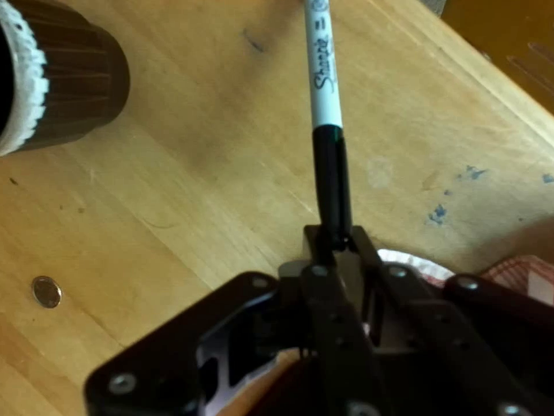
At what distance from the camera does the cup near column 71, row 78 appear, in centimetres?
18.4

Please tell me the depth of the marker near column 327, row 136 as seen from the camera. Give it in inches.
6.4

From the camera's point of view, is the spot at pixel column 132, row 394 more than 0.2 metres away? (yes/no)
no

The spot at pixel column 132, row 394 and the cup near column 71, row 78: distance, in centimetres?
15.4

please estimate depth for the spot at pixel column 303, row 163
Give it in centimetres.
22.7

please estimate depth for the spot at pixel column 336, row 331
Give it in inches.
3.7

